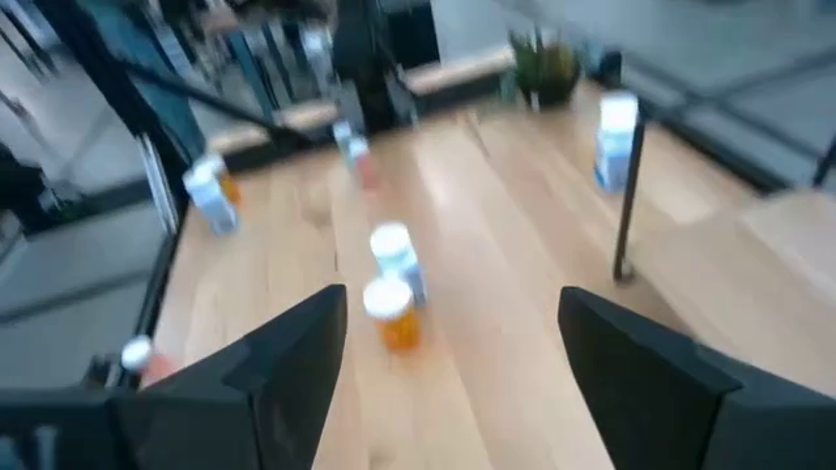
Q1. Does the cap at pixel (x=387, y=294) sit left of your fingertips?
A1. Yep

Q2. Is the claw currently positioned left of the bottle at pixel (x=389, y=240)?
A2. Nope

